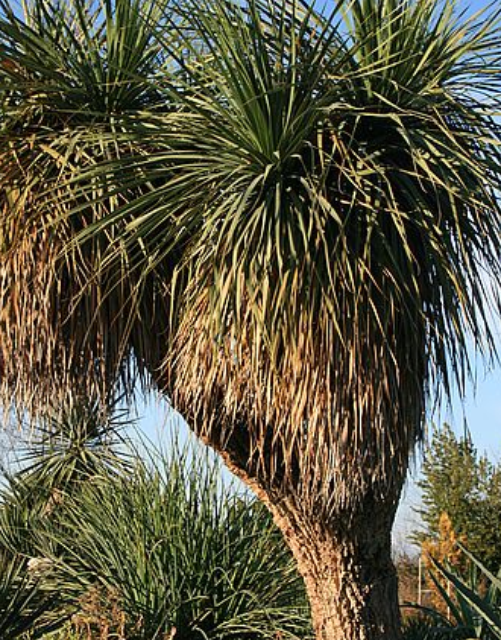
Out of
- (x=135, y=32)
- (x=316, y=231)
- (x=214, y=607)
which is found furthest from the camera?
(x=214, y=607)

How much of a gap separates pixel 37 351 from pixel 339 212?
2.34 meters

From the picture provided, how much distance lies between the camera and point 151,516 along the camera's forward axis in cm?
1125

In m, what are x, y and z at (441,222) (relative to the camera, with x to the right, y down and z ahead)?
(1.18, -0.60, 7.48)

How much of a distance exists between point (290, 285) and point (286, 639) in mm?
4353

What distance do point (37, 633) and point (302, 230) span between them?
5.28 metres

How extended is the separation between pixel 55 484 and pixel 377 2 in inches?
391

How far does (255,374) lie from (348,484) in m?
0.91

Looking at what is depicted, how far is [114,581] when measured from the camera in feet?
35.8

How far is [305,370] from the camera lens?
7086mm

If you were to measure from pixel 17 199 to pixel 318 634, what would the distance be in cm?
357

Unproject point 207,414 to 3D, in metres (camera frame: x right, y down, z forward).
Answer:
(-0.29, 0.62, 8.01)

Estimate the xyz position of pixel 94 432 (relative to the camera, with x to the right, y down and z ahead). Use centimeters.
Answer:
(-197, 143, 1544)

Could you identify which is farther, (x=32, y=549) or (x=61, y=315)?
(x=32, y=549)

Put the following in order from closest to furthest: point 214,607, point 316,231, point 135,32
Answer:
point 316,231 → point 135,32 → point 214,607

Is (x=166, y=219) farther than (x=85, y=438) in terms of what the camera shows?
No

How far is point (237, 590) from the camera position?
35.3 feet

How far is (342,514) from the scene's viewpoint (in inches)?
311

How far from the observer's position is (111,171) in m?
7.73

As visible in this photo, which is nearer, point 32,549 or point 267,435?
point 267,435

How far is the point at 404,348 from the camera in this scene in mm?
7400

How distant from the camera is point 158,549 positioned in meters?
10.9

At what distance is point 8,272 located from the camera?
26.8 ft
